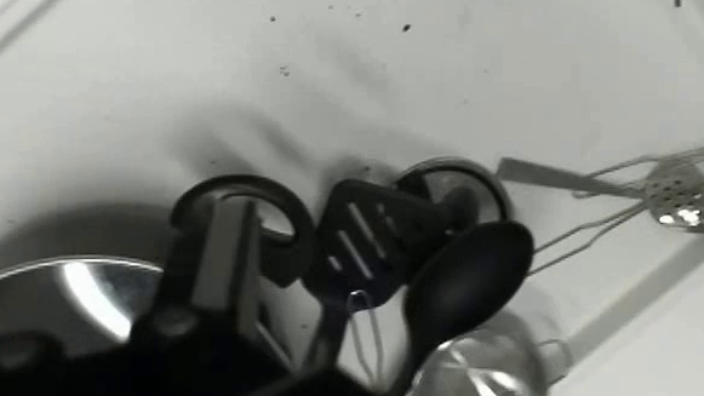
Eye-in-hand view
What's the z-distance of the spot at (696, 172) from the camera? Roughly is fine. 64 cm
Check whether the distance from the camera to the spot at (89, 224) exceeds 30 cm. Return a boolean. True
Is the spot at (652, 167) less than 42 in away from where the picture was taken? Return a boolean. True
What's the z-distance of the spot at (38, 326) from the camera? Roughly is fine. 61 cm
